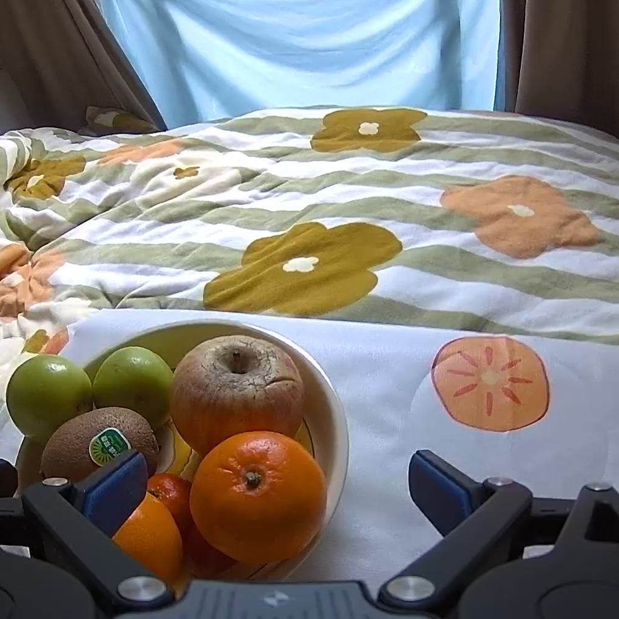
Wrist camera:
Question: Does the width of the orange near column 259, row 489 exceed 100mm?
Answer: No.

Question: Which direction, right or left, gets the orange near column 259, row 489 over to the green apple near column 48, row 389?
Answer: Left.

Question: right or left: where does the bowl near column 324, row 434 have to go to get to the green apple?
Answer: Left.

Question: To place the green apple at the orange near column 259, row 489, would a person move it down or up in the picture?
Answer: Down.

